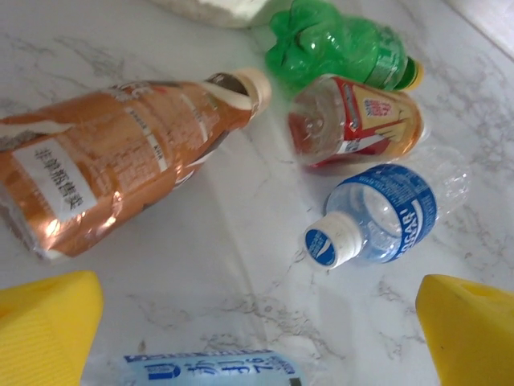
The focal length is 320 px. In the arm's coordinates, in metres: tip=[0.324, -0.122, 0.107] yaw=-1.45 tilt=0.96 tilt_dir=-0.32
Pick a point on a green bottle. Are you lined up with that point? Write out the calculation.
Green bottle: pixel (320, 40)
Spot straight below the gripper: (169, 291)
Offset right in the image ≈ 0.071 m
Offset up in the image ≈ 0.163 m
Image right, in the arm's axes = (cos(yaw), sin(yaw)) = (cos(-1.45), sin(-1.45)) = (0.121, -0.993)
Image up, in the arm's axes = (-sin(yaw), cos(yaw)) = (0.993, 0.121)
Move = offset right × image right + offset up × image up = 0.071 × (0.121, -0.993) + 0.163 × (0.993, 0.121) = (0.170, -0.051) m
New position = tip + move = (0.324, -0.122) + (0.170, -0.051) = (0.494, -0.173) m
Distance to move = √(0.170² + (-0.051)²) = 0.177 m
Lined up (within 0.02 m)? 0.177 ≥ 0.02, so no
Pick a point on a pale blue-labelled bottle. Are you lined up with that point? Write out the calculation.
Pale blue-labelled bottle: pixel (233, 367)
Spot straight below the gripper: (169, 291)
Offset right in the image ≈ 0.017 m
Offset up in the image ≈ -0.032 m
Image right, in the arm's axes = (cos(yaw), sin(yaw)) = (cos(-1.45), sin(-1.45)) = (0.121, -0.993)
Image up, in the arm's axes = (-sin(yaw), cos(yaw)) = (0.993, 0.121)
Move = offset right × image right + offset up × image up = 0.017 × (0.121, -0.993) + (-0.032) × (0.993, 0.121) = (-0.030, -0.021) m
New position = tip + move = (0.324, -0.122) + (-0.030, -0.021) = (0.294, -0.143) m
Distance to move = √((-0.030)² + (-0.021)²) = 0.037 m
Lined up (within 0.02 m)? 0.037 ≥ 0.02, so no
